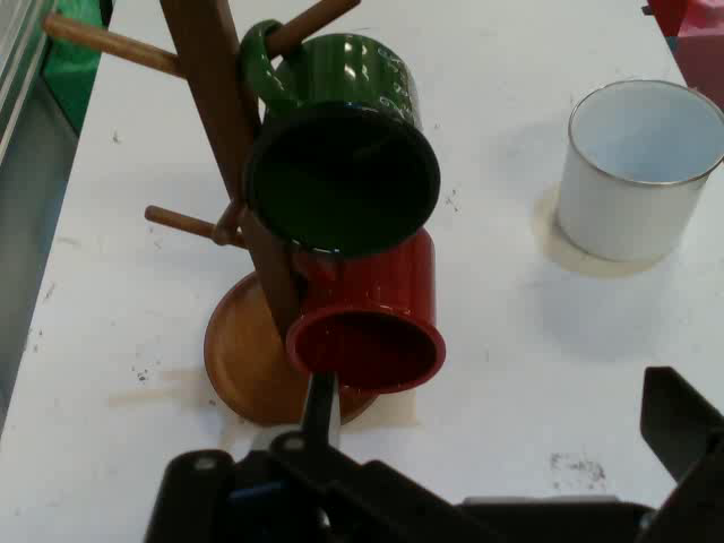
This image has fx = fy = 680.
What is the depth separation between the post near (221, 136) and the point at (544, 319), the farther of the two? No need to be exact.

Approx. 210 mm.

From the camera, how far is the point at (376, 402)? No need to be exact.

Approx. 497 mm.

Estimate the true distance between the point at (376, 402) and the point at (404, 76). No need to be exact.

Approx. 261 mm.

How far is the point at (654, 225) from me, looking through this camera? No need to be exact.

Approx. 501 mm.

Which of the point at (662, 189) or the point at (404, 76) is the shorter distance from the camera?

The point at (404, 76).

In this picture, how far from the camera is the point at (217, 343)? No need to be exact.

Approx. 509 mm.

